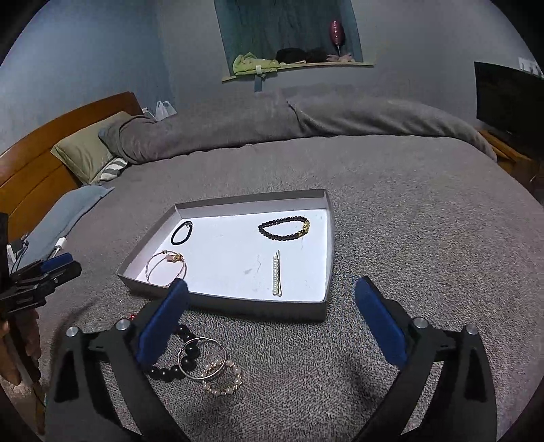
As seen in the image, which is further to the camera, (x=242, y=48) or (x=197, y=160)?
(x=242, y=48)

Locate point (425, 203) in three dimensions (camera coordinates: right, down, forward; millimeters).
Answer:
(259, -31, 277)

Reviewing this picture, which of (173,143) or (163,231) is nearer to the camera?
(163,231)

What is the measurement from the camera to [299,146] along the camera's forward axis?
595 millimetres

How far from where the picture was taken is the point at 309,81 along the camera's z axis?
1.797 metres

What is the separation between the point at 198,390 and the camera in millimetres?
137

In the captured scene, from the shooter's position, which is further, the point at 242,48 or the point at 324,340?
the point at 242,48

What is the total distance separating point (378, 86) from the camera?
1.660 metres

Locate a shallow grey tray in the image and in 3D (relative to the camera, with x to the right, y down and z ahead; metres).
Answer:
(238,304), at (-0.030, 0.077, 0.187)

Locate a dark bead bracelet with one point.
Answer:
[284, 228]

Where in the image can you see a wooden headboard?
[34,170]

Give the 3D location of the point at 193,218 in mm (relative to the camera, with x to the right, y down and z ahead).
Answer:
(-149, -8, 393)

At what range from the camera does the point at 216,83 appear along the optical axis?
6.240 ft

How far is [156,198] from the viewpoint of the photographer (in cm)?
52.1

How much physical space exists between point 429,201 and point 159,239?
482mm

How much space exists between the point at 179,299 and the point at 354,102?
30.76 inches

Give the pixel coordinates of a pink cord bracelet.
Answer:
(166, 268)

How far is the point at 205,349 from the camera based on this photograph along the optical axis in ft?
0.585

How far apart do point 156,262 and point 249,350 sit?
224 mm

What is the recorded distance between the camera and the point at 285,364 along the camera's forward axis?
15.2 cm

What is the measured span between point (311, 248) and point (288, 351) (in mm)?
135

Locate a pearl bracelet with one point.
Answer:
[229, 390]

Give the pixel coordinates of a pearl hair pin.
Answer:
(276, 275)
